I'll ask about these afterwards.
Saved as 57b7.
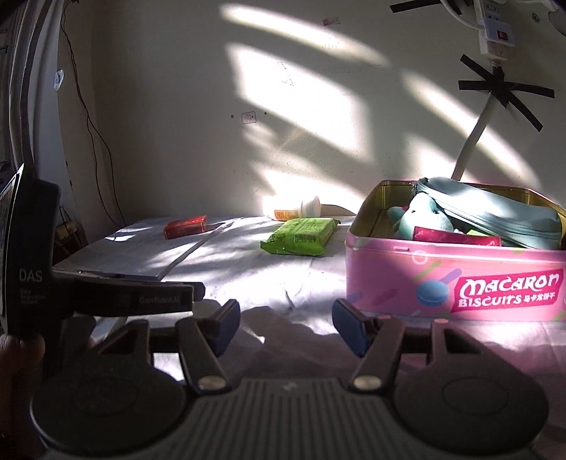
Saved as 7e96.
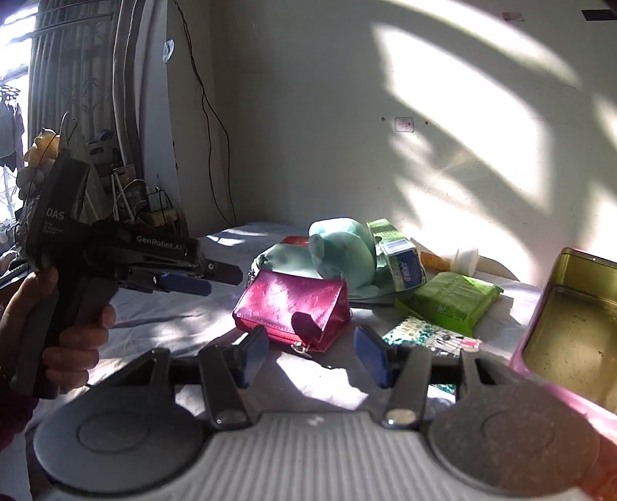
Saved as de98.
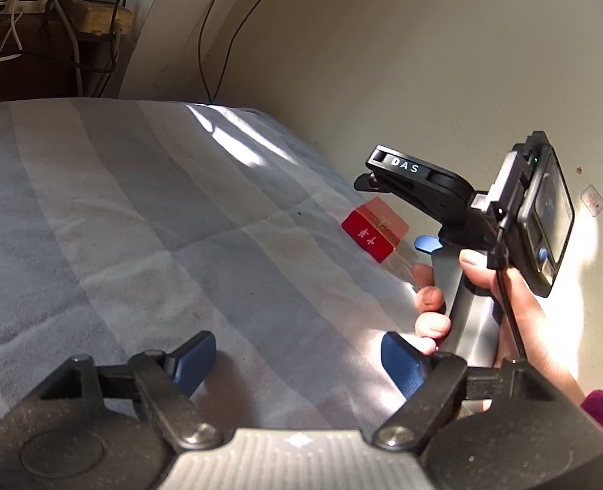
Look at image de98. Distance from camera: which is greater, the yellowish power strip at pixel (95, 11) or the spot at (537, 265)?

the yellowish power strip at pixel (95, 11)

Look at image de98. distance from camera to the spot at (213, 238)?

0.218 metres

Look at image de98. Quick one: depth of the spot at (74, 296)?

0.134 metres

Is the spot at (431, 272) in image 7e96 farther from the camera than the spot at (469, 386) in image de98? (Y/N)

Y

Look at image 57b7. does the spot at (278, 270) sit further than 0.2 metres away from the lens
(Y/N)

Y

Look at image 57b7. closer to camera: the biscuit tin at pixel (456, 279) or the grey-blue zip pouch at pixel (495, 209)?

the biscuit tin

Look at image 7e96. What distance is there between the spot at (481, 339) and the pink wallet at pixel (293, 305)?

0.183 metres

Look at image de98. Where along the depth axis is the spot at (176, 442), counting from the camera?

0.055 metres

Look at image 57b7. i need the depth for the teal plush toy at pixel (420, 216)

0.285 metres

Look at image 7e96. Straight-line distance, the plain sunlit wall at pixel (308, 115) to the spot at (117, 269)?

0.462 metres

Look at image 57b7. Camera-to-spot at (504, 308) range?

0.166 metres

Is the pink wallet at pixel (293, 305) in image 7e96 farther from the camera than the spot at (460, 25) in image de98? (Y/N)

N

